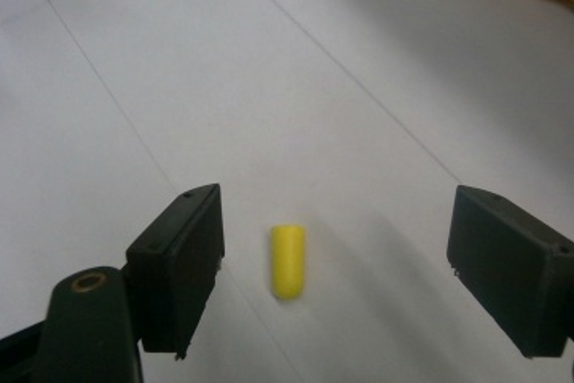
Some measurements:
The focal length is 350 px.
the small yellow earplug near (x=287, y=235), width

1.0 centimetres

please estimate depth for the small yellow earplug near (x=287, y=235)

12.0 centimetres

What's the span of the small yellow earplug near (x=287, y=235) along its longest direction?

2.5 centimetres

